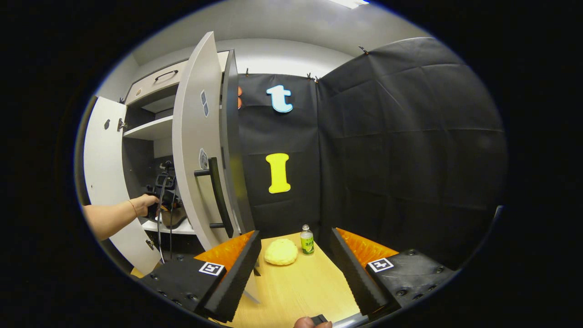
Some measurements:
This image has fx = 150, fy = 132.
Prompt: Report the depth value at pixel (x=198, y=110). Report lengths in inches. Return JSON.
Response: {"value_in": 7.9}

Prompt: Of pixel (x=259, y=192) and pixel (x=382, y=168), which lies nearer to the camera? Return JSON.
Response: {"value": "pixel (x=382, y=168)"}

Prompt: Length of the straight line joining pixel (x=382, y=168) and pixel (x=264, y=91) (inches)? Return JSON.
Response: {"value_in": 41.8}

